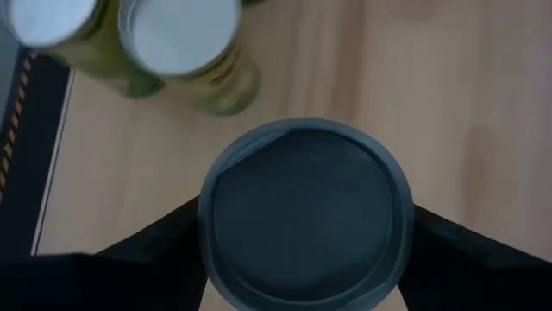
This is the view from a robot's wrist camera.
I need to know: is the can at (304, 215) nearer the camera than the point at (163, 167) is? Answer yes or no.
Answer: Yes
What is the true 3D distance from the point at (137, 198) to the can at (304, 215)? Tell me briefly.
Answer: Around 20 cm.
Now determine: the point at (137, 198) or the point at (238, 278), which is farther from the camera? Tell me briefly.
Answer: The farther one is the point at (137, 198).
distance the point at (163, 167) and the point at (394, 246)
Tell me briefly.
Answer: roughly 21 cm
The point at (366, 72) further away than the point at (319, 284)? Answer yes or no.
Answer: Yes
